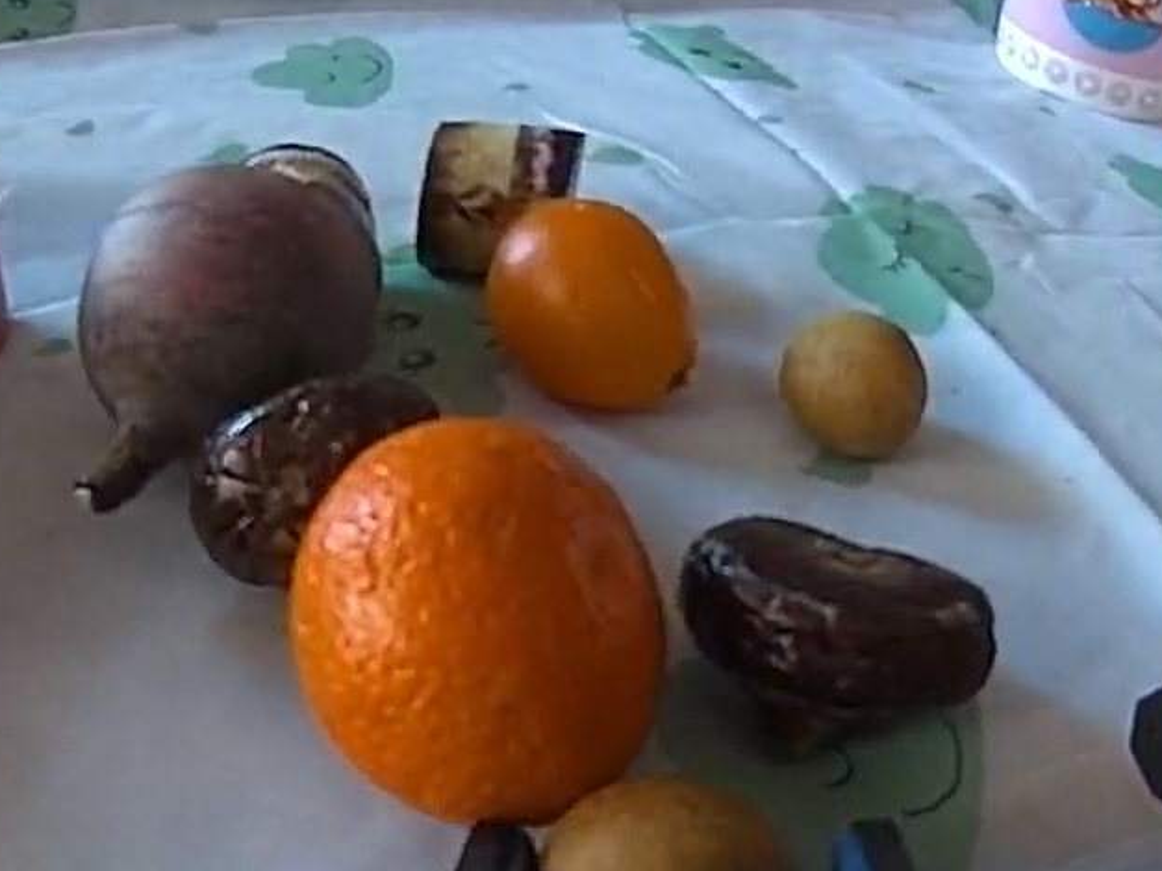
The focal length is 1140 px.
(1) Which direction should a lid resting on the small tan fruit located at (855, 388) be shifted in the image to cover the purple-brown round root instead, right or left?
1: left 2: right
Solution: 1: left
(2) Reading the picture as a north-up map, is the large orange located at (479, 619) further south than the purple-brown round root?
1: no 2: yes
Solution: 2: yes
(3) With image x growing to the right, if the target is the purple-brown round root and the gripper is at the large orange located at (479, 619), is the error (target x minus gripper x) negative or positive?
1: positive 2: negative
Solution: 2: negative
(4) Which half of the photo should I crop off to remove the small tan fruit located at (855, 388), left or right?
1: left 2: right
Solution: 2: right
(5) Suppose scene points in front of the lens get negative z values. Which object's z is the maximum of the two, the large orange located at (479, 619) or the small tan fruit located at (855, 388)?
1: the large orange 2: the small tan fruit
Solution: 1: the large orange
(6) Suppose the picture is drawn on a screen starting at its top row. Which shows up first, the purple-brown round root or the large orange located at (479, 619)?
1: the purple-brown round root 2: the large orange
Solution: 1: the purple-brown round root
